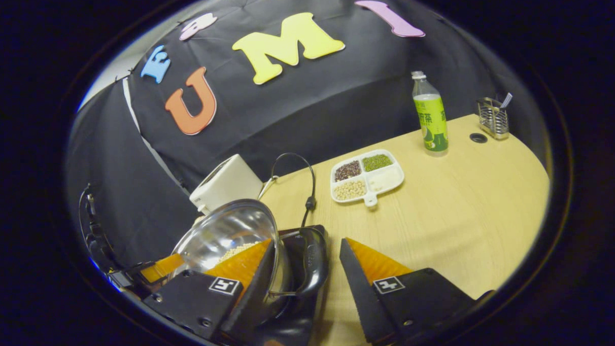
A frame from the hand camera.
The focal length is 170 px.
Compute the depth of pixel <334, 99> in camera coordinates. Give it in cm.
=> around 52.5 cm
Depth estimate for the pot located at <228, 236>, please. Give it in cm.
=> around 26.5 cm
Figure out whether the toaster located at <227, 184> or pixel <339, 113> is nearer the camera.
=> the toaster located at <227, 184>
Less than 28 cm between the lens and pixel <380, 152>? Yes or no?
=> no
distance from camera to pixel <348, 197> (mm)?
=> around 314 mm
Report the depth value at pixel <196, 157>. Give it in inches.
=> around 27.8 in
